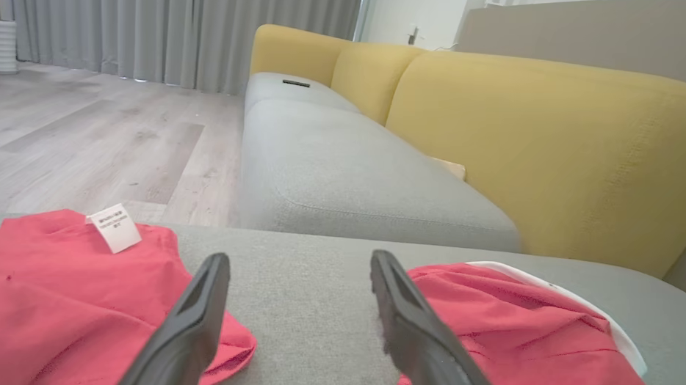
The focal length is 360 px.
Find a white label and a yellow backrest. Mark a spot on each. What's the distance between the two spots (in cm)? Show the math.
White label: at (112, 222), depth ≈ 27.3 cm
Yellow backrest: at (599, 149), depth ≈ 66.2 cm
Gap across the image ≈ 72.9 cm
Depth gap = 66.2 - 27.3 = 38.9 cm
Distance = √(gap across the image² + depth gap²) = √(72.9² + 38.9²) = 82.6 cm
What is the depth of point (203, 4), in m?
3.17
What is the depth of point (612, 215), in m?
0.66
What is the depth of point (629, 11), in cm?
92.1
